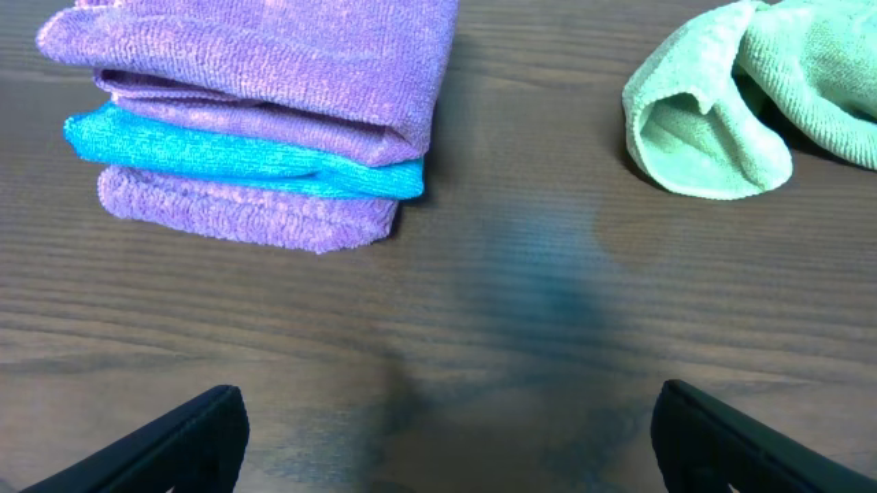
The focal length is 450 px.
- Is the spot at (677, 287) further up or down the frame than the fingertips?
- Up
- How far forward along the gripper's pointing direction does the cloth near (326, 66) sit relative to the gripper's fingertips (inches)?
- 4.2 in
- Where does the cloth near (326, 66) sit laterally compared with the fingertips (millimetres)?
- Left 42 mm
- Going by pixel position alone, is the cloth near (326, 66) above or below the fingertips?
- Above
